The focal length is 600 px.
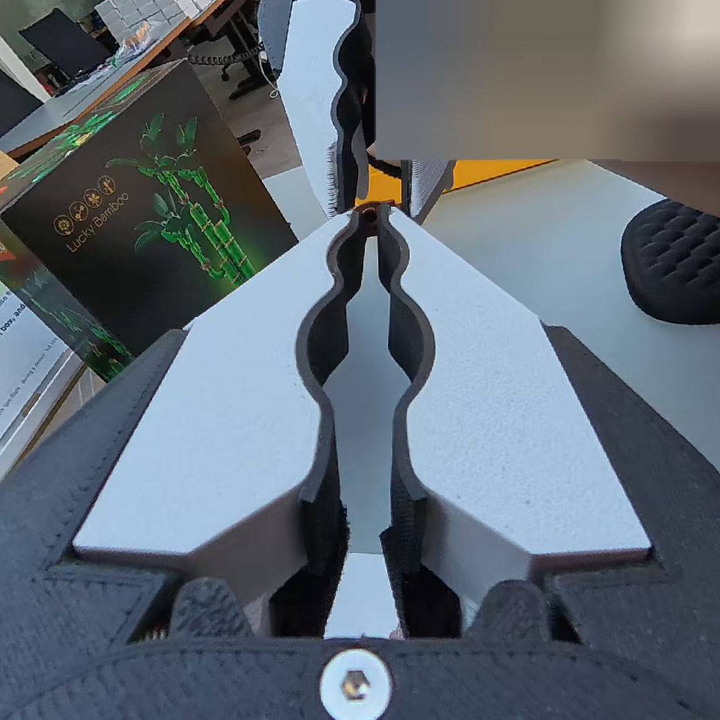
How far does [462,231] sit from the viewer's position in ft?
1.889

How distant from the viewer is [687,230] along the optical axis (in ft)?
1.372

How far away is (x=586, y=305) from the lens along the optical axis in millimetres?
445

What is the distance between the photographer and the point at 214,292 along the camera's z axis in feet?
1.512

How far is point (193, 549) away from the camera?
0.069m

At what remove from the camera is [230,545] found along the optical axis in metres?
0.070

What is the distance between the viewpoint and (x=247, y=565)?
0.239ft

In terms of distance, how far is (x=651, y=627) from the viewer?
6.2 cm
